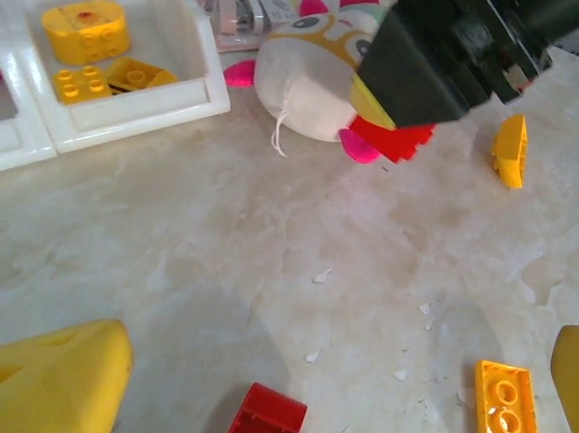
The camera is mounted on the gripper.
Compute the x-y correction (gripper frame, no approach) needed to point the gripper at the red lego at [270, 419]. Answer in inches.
left: 1.4 inches / down: 4.8 inches
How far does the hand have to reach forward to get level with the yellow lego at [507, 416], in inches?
3.6 inches
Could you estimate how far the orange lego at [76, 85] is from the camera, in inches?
11.3 inches
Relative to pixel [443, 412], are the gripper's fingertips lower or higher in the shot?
higher
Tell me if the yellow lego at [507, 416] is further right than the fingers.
yes
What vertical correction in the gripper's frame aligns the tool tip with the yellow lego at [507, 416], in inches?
down: 5.9 inches
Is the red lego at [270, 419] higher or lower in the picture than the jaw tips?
lower
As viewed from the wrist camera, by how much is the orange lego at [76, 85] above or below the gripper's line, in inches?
up: 0.4 inches
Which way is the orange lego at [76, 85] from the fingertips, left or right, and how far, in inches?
left: 7.1 inches
